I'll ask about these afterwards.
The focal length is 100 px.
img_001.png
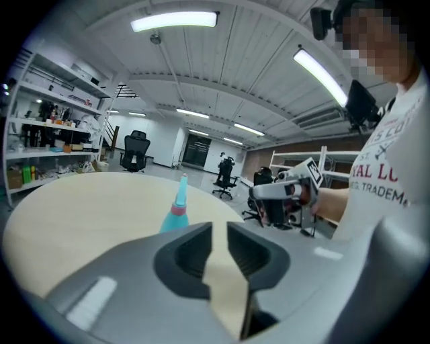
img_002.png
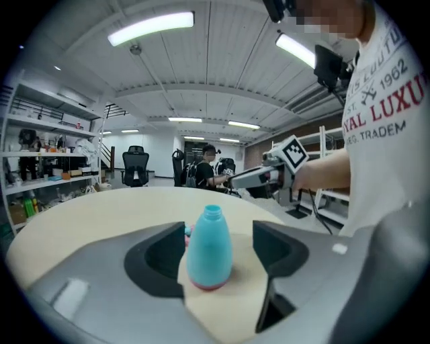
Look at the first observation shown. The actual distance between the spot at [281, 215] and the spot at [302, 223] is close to 0.05 m.
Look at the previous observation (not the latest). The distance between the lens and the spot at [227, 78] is 1.82 m.
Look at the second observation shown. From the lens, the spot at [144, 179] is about 1.85 m away.
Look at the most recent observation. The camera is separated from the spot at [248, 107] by 2.95 m.
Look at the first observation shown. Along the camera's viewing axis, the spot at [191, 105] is 3.53 m out.
